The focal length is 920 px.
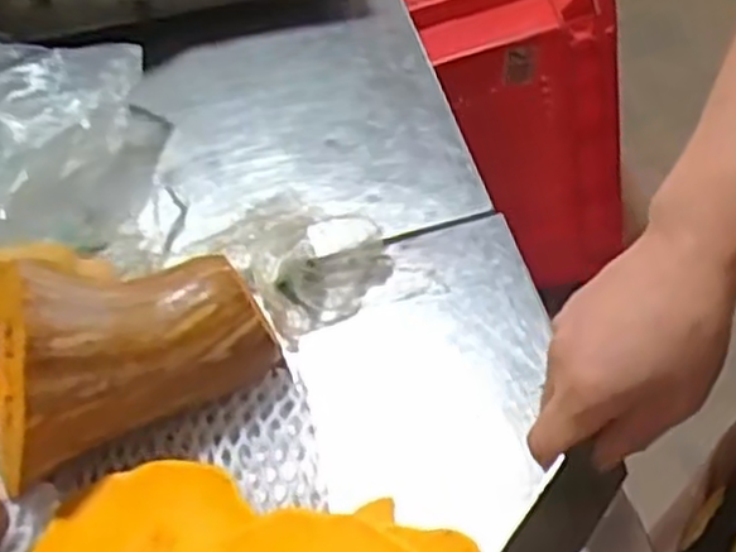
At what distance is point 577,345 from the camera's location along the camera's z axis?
0.390 metres

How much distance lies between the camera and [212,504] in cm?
48.0

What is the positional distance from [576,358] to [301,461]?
0.195 m

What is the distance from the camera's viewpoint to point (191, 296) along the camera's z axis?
51.4 centimetres

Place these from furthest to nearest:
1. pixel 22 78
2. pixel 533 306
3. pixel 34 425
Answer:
pixel 22 78 > pixel 533 306 > pixel 34 425

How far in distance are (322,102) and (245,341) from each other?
250mm

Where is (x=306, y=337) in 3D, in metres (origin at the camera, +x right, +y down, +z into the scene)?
(-0.036, 0.038, 0.574)

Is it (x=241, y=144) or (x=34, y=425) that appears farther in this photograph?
(x=241, y=144)

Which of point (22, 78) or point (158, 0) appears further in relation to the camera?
point (158, 0)

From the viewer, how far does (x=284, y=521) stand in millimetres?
475

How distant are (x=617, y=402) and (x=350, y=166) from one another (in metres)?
0.332

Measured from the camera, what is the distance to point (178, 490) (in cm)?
48.4

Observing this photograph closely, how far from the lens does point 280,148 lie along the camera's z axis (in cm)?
67.7

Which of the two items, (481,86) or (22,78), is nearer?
(22,78)

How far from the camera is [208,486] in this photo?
0.490m

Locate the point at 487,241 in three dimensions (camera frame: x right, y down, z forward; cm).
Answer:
(8.0, -2.3, 60.2)

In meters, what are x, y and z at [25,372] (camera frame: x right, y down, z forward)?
(-0.152, 0.044, 0.446)

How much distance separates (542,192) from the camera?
135.4 cm

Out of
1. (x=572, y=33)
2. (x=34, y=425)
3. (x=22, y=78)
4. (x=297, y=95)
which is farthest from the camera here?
(x=572, y=33)

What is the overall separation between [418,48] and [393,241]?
0.207m

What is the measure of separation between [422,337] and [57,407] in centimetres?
21.0

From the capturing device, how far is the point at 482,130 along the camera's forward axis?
4.151ft

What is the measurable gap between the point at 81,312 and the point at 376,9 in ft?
1.314
